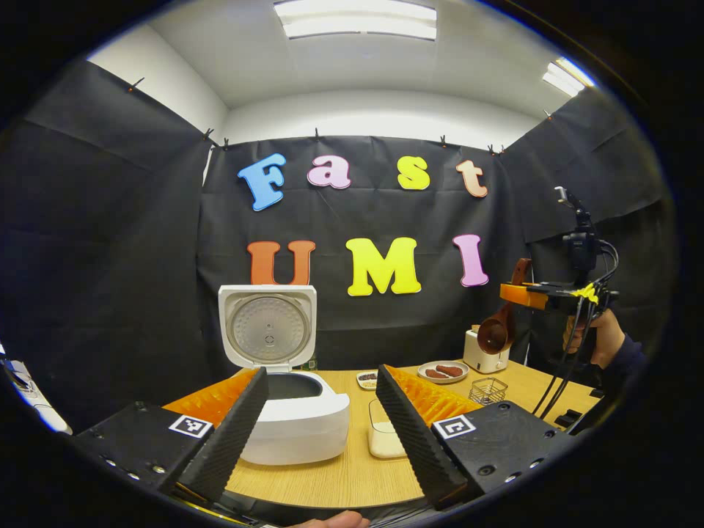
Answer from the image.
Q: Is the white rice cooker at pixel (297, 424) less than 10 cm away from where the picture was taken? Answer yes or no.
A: No
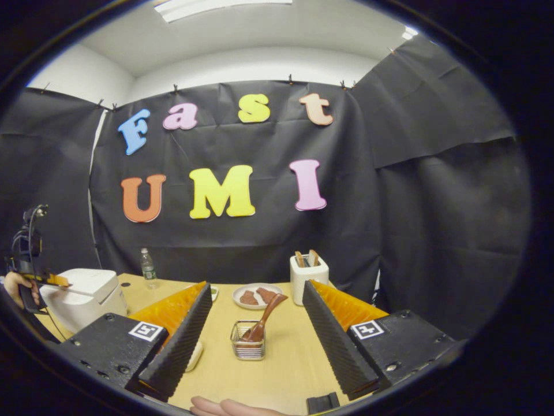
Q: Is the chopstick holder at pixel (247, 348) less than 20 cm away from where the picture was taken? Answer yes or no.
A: No
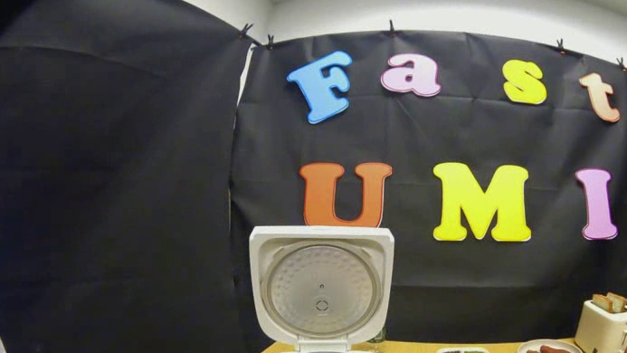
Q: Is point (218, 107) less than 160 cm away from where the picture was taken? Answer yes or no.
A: Yes
